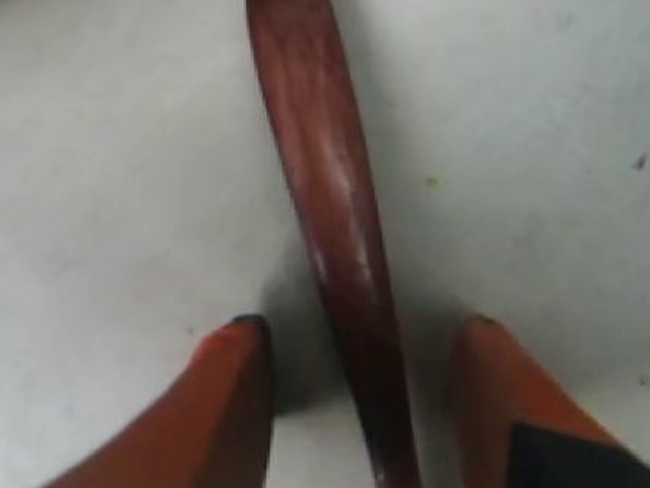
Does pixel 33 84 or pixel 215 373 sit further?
pixel 33 84

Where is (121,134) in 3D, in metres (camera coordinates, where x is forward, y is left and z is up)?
(0.120, 0.033, 0.018)

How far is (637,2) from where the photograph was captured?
0.379 ft

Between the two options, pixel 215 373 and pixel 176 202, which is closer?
pixel 215 373

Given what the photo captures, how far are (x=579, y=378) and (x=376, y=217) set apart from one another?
0.153ft

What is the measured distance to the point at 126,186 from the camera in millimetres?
121

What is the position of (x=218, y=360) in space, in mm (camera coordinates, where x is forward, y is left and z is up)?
(100, 14, -15)

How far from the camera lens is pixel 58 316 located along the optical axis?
4.90 inches

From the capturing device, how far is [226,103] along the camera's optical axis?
119mm

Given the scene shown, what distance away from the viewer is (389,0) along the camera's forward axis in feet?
0.381

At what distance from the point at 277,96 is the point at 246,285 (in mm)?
34

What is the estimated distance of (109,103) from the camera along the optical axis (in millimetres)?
120

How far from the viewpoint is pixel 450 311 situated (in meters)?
0.123

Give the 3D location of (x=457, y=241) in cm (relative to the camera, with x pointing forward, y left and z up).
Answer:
(12.2, -2.2, 0.0)

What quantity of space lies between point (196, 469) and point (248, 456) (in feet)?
0.092

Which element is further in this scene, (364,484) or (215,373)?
(364,484)

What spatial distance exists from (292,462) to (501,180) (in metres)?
0.059

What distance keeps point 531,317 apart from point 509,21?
0.164ft

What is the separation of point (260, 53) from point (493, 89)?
0.039 m

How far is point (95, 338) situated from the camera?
12.5cm

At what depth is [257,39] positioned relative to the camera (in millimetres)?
107
